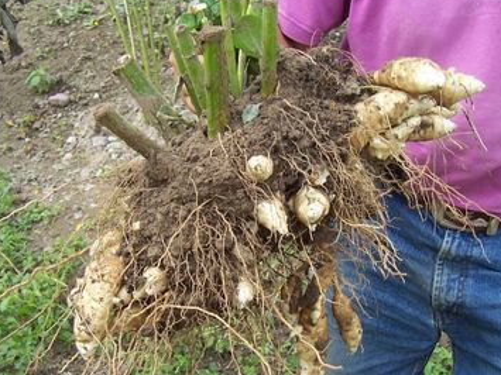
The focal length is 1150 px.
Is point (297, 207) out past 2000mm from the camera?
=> no
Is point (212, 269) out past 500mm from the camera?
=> yes
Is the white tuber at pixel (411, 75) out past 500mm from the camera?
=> yes
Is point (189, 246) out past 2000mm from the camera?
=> no
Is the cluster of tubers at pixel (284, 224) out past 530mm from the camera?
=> yes
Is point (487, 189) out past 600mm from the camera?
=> yes
